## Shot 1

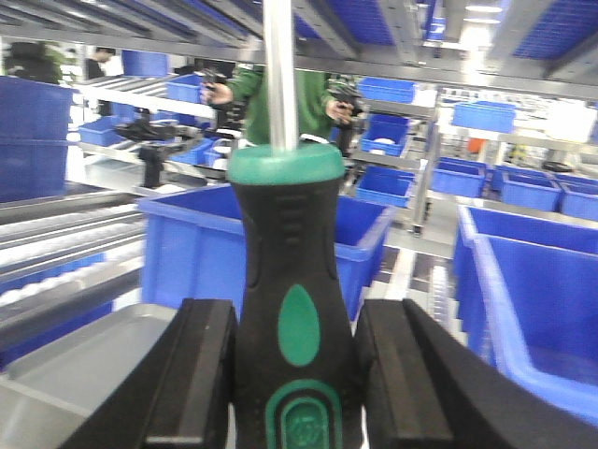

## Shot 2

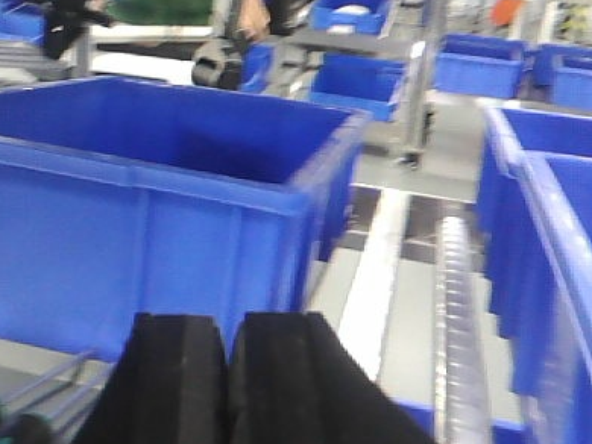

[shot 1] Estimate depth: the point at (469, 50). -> 102.8 cm
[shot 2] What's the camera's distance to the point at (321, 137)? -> 91.6 cm
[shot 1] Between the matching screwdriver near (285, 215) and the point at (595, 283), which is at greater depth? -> The point at (595, 283)
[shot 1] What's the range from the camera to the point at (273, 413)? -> 10.8 cm
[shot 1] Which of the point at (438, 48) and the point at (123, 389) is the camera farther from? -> The point at (438, 48)
